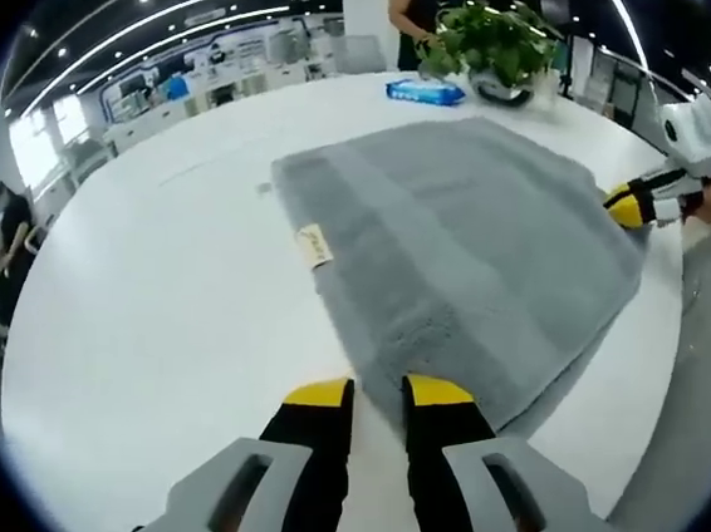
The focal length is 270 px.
How much distance separates the camera from the spot at pixel column 303, row 88?
=> 74.0 centimeters
How much distance separates the camera from the spot at pixel column 385, row 281?
=> 16.1 centimeters
How much distance separates the camera from the spot at pixel column 314, row 436?
=> 7.0 centimeters
How much distance separates the camera from the spot at pixel column 531, row 294?
=> 14.1 centimeters
How much distance separates the camera from the spot at pixel column 269, row 442?
=> 6.3 centimeters
How much distance separates the camera from the spot at pixel column 319, row 329?
=> 14.7 centimeters
